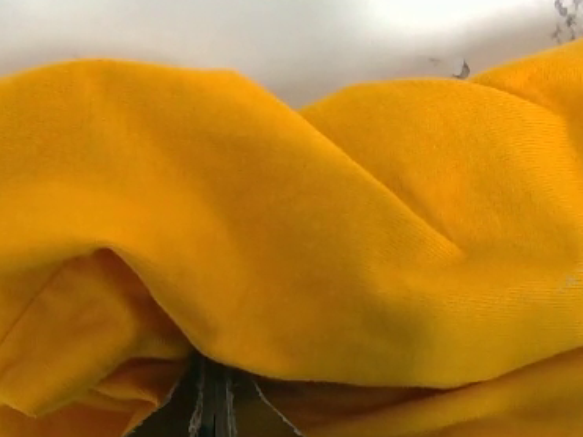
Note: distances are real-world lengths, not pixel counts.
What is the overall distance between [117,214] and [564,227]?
0.082 m

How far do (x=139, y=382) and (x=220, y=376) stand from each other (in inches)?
0.68

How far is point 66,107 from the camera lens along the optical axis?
11.0 centimetres

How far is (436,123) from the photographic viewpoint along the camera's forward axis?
0.398 ft

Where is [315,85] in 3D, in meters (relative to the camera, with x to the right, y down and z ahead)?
(0.005, -0.029, 0.143)

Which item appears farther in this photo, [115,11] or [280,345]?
[115,11]

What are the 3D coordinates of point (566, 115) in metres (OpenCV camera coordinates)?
(0.052, -0.019, 0.127)

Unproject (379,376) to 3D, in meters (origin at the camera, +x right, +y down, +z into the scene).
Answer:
(0.016, 0.029, 0.115)

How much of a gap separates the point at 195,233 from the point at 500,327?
0.058 m

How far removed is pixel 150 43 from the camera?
0.438 ft

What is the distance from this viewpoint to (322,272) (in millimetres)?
110

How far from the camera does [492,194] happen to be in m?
0.119

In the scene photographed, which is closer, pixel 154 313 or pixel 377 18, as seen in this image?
pixel 154 313

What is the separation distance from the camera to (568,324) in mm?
120

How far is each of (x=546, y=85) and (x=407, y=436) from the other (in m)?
0.075

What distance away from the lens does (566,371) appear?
0.131 metres

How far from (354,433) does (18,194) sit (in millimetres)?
82

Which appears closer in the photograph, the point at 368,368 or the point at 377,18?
the point at 368,368

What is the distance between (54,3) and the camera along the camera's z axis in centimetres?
12.8

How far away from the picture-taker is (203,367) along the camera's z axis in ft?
0.398

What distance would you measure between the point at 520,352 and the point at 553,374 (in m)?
0.017
